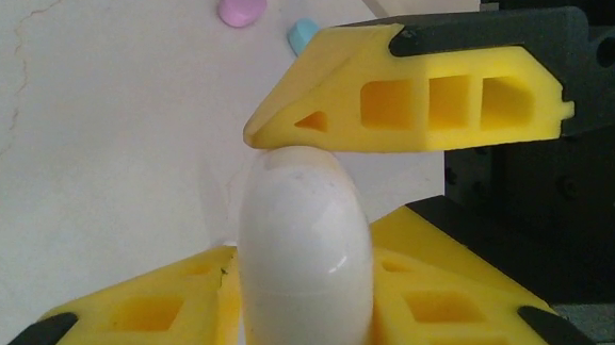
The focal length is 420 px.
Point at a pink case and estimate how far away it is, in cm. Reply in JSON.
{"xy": [243, 5], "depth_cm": 44.8}
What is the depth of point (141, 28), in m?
0.389
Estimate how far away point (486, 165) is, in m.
0.133
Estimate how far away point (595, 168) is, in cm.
10.1
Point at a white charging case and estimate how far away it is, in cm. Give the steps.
Position in the image: (300, 197)
Edge pixels: (238, 257), (371, 257)
Apparent size = 371 - 238 = 133 px
Actual size ~ 2.0 cm
Distance = focal length * actual size / apparent size = 420 * 2.0 / 133 = 6.3 cm
